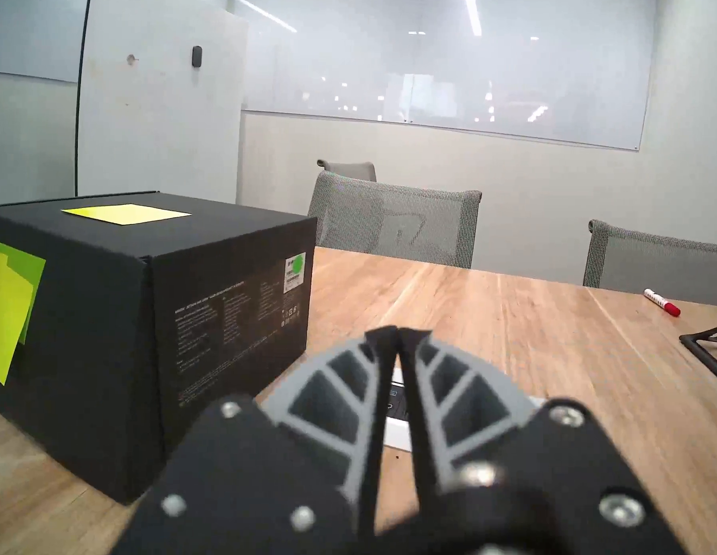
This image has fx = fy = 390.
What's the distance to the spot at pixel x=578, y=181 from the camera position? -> Close to 2180 millimeters.
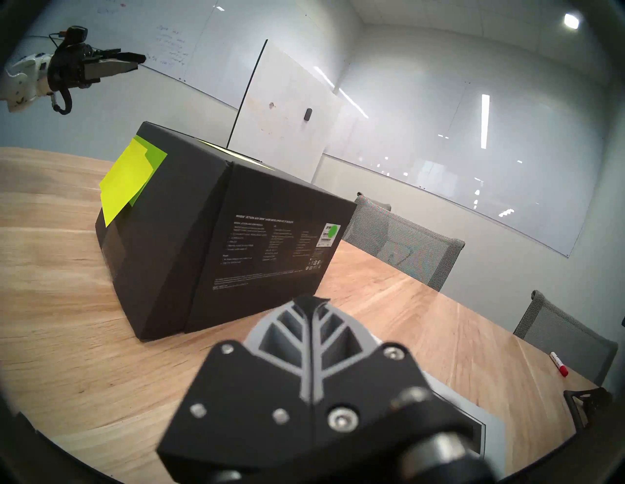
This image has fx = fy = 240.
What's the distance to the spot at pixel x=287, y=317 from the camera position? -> Close to 94 millimeters.
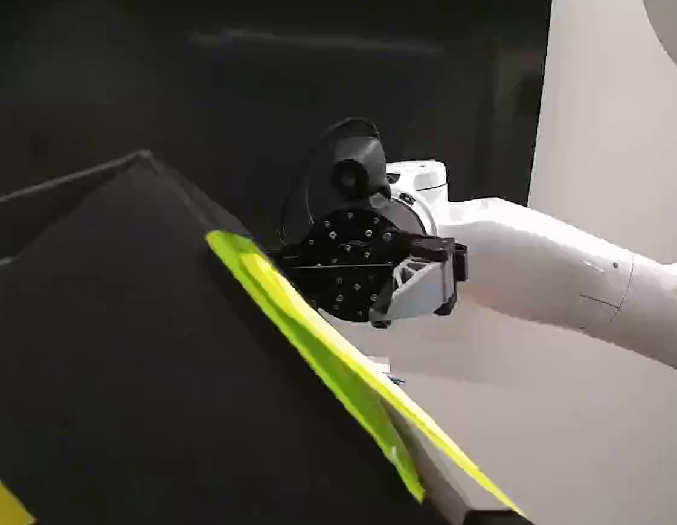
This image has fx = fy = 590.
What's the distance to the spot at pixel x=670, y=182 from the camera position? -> Close to 1331 millimeters.
